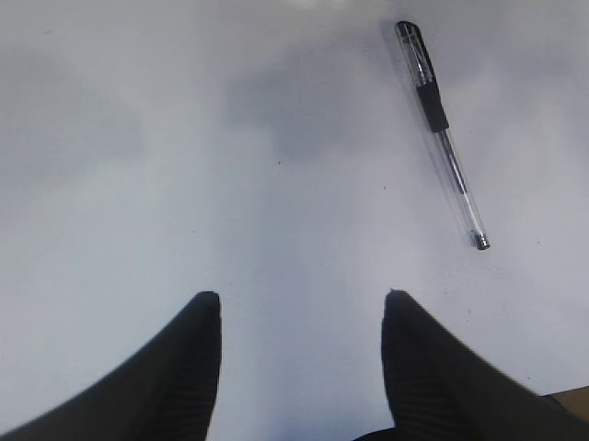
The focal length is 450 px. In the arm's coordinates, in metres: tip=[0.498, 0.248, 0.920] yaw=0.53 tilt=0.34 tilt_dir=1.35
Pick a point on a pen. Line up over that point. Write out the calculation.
Pen: pixel (408, 31)
Going straight down, the gripper lands at: (239, 230)
Error right in the image ≈ 0.098 m
Error up in the image ≈ 0.115 m
Image right, in the arm's axes = (cos(yaw), sin(yaw)) = (cos(0.53), sin(0.53)) = (0.863, 0.506)
Image up, in the arm's axes = (-sin(yaw), cos(yaw)) = (-0.506, 0.863)
Move = error right × image right + error up × image up = 0.098 × (0.863, 0.506) + 0.115 × (-0.506, 0.863) = (0.026, 0.149) m
New position = tip + move = (0.498, 0.248) + (0.026, 0.149) = (0.524, 0.397) m
Length of the move = √(0.026² + 0.149²) = 0.151 m
Lined up to begin with (within 0.02 m)? 0.151 ≥ 0.02, so no
